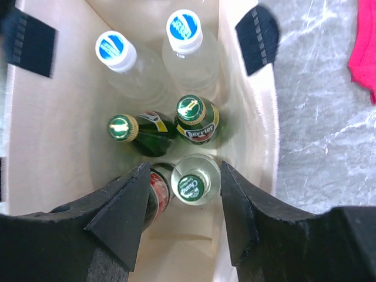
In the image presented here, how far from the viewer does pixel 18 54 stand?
161 mm

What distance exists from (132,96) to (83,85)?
0.208 feet

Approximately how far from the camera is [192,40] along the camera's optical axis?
7.83 inches

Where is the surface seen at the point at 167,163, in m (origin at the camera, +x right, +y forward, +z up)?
(-0.041, 0.379, -0.039)

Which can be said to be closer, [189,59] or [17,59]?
[17,59]

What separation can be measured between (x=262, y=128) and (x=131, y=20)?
18.5 centimetres

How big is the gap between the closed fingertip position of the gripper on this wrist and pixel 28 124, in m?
0.122

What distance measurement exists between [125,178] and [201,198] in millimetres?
147

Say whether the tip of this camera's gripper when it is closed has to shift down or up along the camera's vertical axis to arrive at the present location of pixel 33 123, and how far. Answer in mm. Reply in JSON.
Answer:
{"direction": "up", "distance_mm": 31}

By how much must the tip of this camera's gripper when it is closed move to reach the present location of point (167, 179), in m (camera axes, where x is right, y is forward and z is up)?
(-0.027, 0.145, -0.032)

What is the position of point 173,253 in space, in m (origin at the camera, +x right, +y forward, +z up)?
(-0.026, 0.317, -0.158)

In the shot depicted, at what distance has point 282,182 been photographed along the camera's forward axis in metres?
0.386

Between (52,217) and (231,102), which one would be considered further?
(231,102)

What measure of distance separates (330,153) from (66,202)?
386 millimetres

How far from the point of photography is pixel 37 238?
0.048m

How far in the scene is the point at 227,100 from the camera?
1.117 ft

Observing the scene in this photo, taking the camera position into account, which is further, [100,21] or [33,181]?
[100,21]

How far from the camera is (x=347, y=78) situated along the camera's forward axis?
0.380 meters

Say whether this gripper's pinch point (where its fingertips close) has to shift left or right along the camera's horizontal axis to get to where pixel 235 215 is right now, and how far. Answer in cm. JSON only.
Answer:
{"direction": "right", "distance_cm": 2.3}

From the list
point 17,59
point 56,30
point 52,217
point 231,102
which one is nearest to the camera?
point 52,217

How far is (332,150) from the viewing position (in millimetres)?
380

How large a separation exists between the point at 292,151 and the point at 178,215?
222 millimetres

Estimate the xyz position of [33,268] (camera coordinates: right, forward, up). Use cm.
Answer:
(-3.3, 4.8, -2.7)

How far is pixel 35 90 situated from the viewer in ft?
0.567

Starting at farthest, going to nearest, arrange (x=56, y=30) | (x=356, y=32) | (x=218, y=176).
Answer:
(x=356, y=32) > (x=218, y=176) > (x=56, y=30)

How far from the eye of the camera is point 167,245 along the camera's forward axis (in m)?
0.344

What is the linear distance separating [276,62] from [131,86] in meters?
0.263
